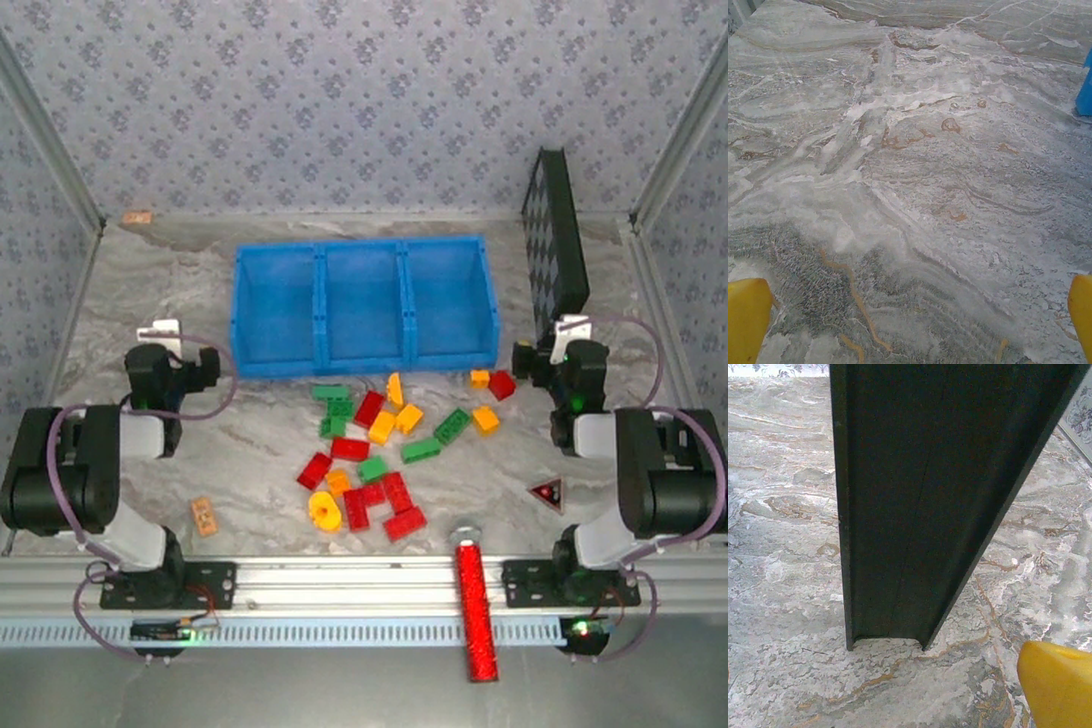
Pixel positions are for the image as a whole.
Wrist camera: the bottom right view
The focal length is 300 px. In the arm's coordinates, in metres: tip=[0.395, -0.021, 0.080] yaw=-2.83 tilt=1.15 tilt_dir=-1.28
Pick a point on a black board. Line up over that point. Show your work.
Black board: at (930, 500)
Where the gripper would land: (869, 705)
Error right in the picture ≈ 0.015 m
Error up in the picture ≈ 0.029 m
Picture right, in the arm's axes = (cos(yaw), sin(yaw)) = (cos(-2.83), sin(-2.83)) = (-0.952, -0.307)
Picture up, in the arm's axes = (-sin(yaw), cos(yaw)) = (0.307, -0.952)
Move = error right × picture right + error up × picture up = 0.015 × (-0.952, -0.307) + 0.029 × (0.307, -0.952) = (-0.005, -0.032) m
Goal = tip + move = (0.395, -0.021) + (-0.005, -0.032) = (0.390, -0.053) m
Length of the move = √((-0.005)² + (-0.032)²) = 0.032 m
Lined up before the move (within 0.02 m)? 0.032 ≥ 0.02, so no
